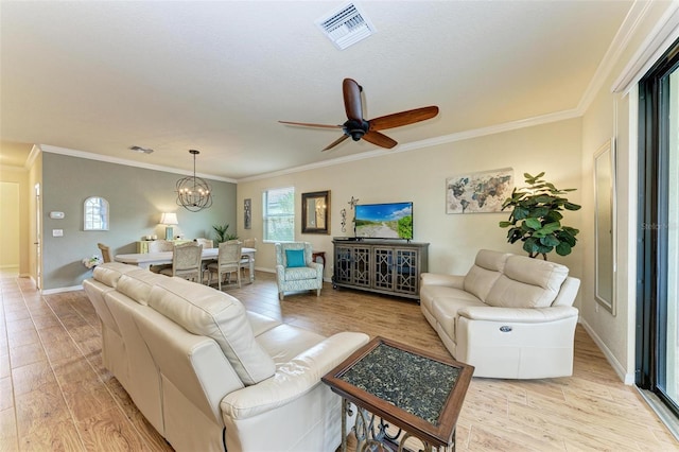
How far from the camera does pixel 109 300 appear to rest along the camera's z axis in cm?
151

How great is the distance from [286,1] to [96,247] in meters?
6.03

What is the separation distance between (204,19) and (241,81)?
0.76m

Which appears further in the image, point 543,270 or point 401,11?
point 543,270

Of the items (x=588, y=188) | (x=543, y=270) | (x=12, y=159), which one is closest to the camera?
(x=543, y=270)

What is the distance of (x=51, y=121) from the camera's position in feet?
11.6

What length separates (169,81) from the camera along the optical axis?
2.56 metres

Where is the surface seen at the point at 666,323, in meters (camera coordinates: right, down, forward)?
(2.32, 0.69, 1.84)

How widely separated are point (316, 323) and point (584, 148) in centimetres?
392

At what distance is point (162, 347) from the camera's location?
1067mm

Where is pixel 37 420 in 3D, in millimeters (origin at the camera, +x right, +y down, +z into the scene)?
(-1936, 1249, 1664)

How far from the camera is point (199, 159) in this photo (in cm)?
543

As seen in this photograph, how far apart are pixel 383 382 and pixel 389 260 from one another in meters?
3.23

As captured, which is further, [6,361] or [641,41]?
[6,361]

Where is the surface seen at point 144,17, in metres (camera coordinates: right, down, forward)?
(-1.34, -1.43, 1.78)

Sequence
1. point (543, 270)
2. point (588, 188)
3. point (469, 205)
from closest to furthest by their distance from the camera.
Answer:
point (543, 270), point (588, 188), point (469, 205)

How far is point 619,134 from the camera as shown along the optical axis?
2.20 m

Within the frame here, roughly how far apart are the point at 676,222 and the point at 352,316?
3.01 meters

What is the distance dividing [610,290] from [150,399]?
371 centimetres

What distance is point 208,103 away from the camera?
302 cm

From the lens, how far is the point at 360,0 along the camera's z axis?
166cm

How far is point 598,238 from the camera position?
2.70 meters

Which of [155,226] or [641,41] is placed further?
[155,226]
